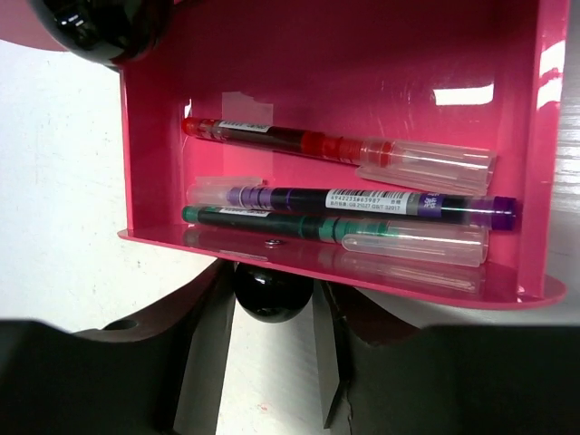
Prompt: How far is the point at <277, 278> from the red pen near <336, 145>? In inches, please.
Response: ~2.1 inches

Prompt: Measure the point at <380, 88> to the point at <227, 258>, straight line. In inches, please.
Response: ~3.2 inches

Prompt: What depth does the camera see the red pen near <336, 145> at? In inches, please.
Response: ~5.2 inches

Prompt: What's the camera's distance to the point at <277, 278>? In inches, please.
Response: ~4.9 inches

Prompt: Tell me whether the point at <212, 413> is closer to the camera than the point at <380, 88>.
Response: yes

